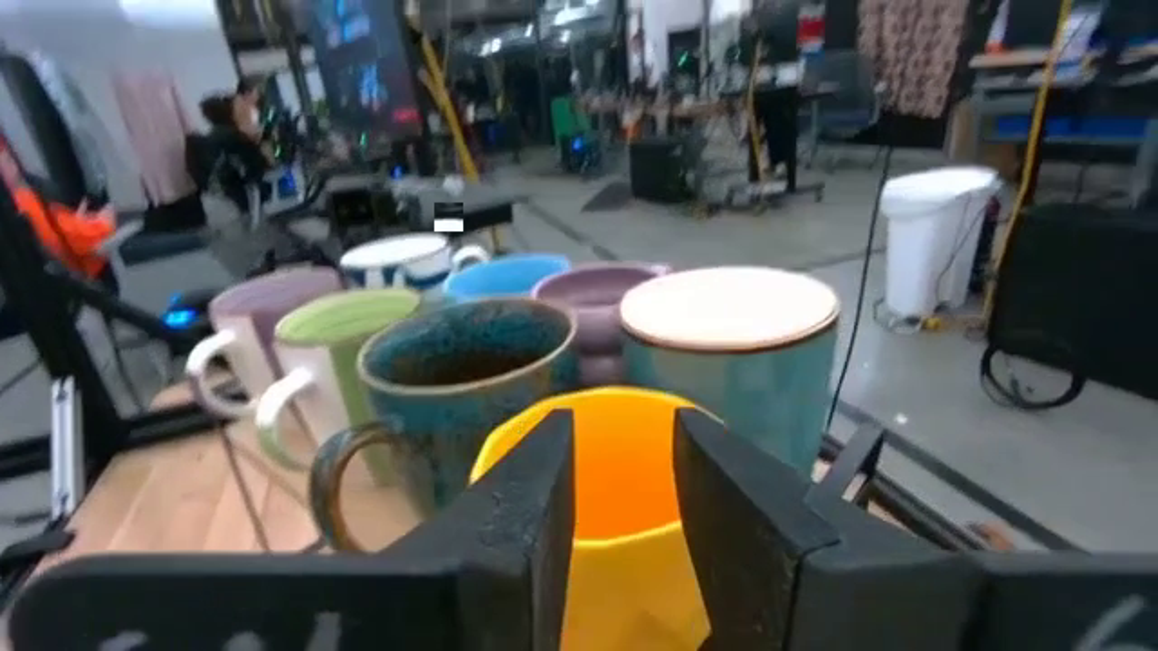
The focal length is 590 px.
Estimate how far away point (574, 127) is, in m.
5.818
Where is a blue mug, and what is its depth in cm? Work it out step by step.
Position in the image: (730, 326)
Endpoints: (625, 339), (827, 379)
Apparent span = sqrt((827 - 625)^2 + (379 - 339)^2) = 206 px
Physical span: about 8.2 cm
Depth = focal length * physical span / apparent span = 590 * 8.2 / 206 = 23.5 cm
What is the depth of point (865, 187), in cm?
488.7
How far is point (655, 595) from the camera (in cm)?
17.2
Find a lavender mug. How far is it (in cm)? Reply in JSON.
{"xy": [588, 288], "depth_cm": 36.0}
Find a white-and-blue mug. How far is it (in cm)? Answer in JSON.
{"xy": [404, 261], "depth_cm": 44.5}
